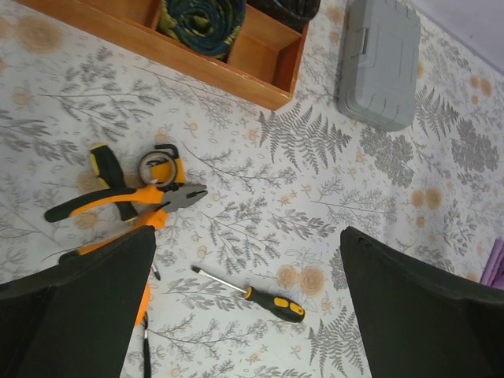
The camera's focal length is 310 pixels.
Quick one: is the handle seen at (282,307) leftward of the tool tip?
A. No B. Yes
A. No
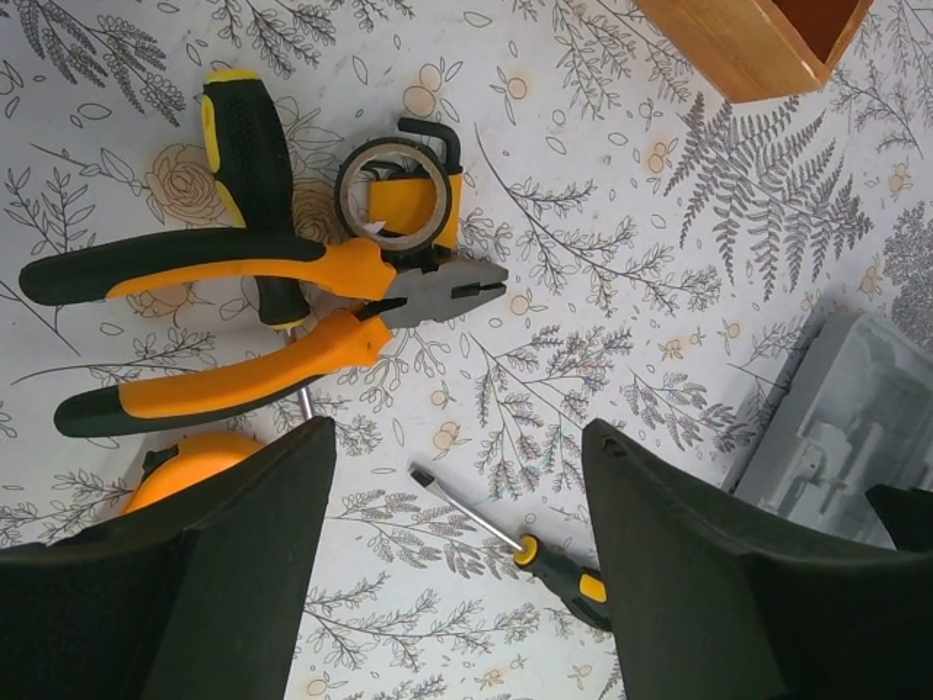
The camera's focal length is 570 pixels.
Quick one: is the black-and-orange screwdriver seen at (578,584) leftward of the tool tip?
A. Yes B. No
B. No
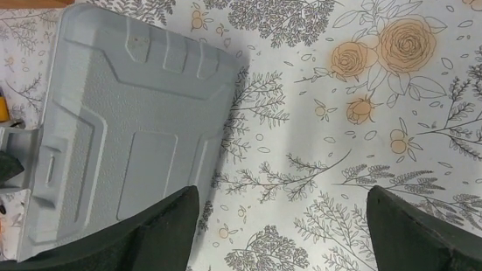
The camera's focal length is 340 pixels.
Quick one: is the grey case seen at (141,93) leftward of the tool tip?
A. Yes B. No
A. Yes
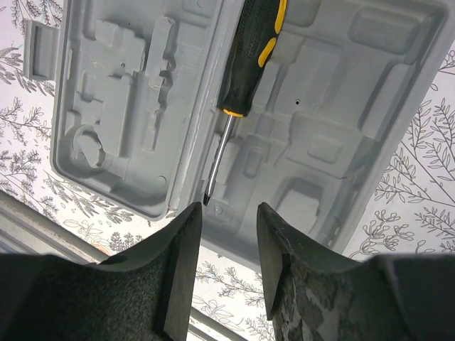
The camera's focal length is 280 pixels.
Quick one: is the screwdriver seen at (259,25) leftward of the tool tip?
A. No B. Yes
A. No
